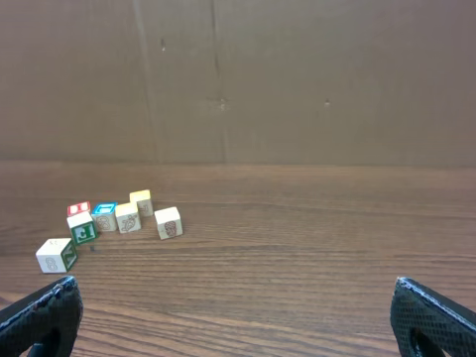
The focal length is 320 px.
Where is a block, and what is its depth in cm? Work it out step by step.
Location: (57, 256)
Edge pixels: (55, 238), (57, 272)
Size in pixels = sqrt((57 - 55)**2 + (272 - 238)**2) = 34 px
Actual size ~ 4.1 cm
Depth = focal length * actual size / size in pixels = 320 * 4.1 / 34 = 38.6 cm
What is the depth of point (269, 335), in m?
0.294
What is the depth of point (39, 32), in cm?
62.4
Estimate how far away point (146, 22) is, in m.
0.572
